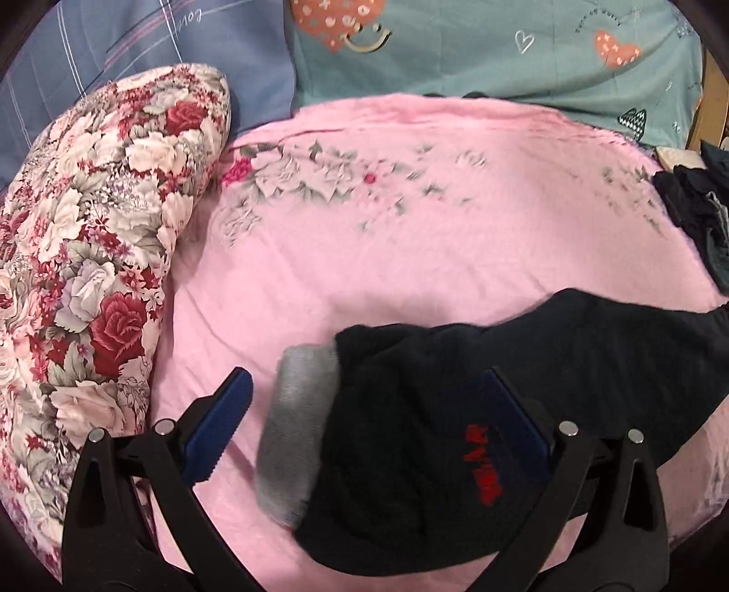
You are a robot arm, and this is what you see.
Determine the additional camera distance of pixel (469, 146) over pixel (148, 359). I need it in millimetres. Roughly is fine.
157 mm
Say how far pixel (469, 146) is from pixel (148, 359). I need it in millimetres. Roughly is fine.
475 mm
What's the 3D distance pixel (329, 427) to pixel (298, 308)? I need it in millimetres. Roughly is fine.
119 mm
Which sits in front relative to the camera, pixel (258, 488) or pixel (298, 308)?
Pixel (258, 488)
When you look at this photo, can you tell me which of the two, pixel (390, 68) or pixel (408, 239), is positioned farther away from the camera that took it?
Pixel (390, 68)
